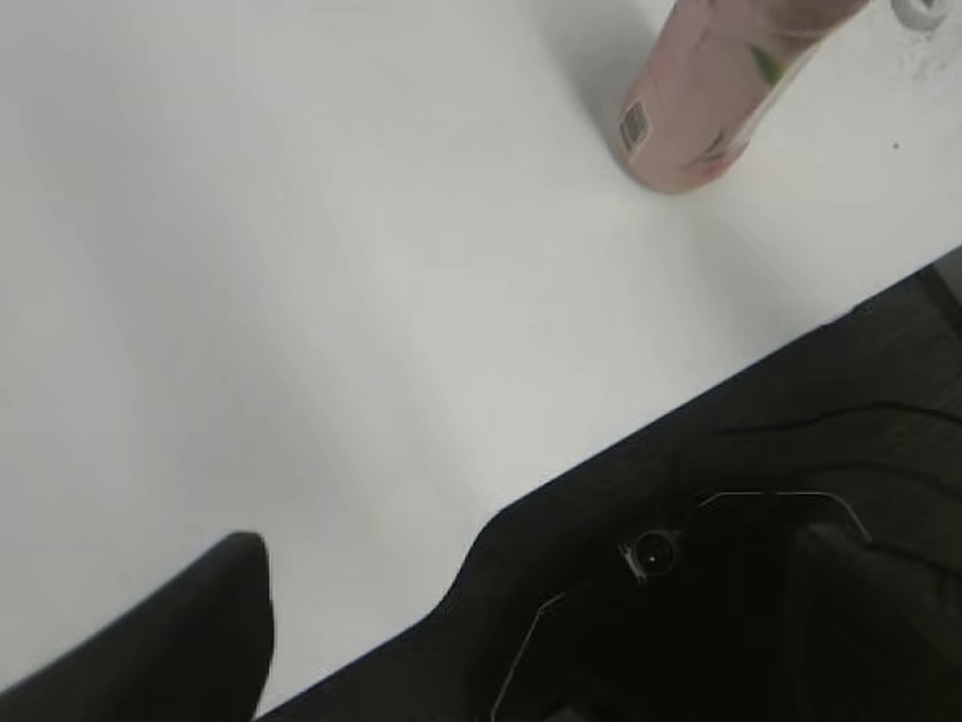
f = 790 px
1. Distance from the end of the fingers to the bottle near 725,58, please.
0.265 m
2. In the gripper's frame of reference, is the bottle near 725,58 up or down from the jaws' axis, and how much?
0.073 m up
